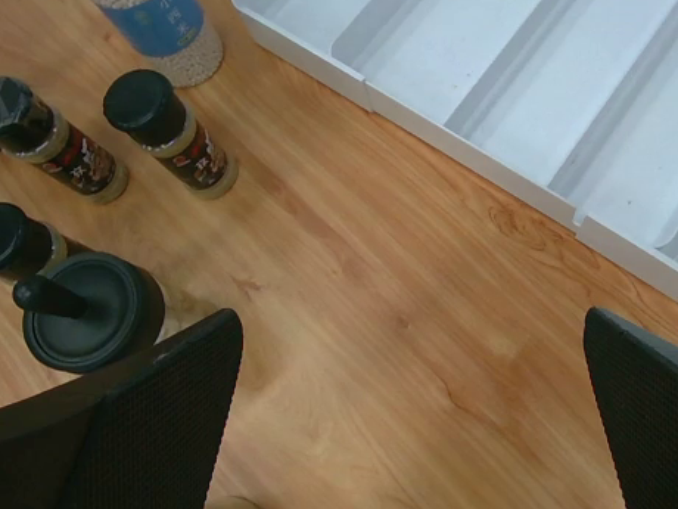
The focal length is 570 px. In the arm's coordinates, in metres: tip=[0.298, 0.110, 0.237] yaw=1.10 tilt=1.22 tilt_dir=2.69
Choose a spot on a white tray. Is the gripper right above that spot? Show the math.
White tray: pixel (543, 74)
Going straight down, the gripper lands at: (439, 402)
Offset right in the picture ~ 0.080 m
Offset up in the picture ~ 0.233 m
Picture right, in the arm's axes = (cos(yaw), sin(yaw)) = (cos(1.10), sin(1.10)) = (0.454, 0.891)
Picture up, in the arm's axes = (-sin(yaw), cos(yaw)) = (-0.891, 0.454)
Move = offset right * picture right + offset up * picture up = 0.080 * (0.454, 0.891) + 0.233 * (-0.891, 0.454) = (-0.171, 0.177) m
New position = tip + move = (0.298, 0.110) + (-0.171, 0.177) = (0.127, 0.287) m
Distance to move = sqrt((-0.171)**2 + 0.177**2) = 0.246 m
Lined up (within 0.02 m)? 0.246 >= 0.02, so no
